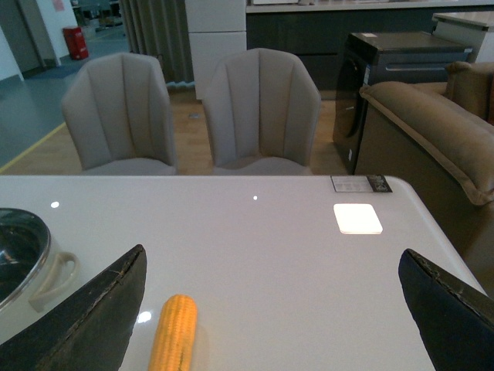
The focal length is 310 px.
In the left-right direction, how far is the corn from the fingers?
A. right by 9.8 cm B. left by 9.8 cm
B
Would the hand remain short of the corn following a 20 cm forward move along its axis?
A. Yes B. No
B
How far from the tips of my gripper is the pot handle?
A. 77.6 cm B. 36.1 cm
B
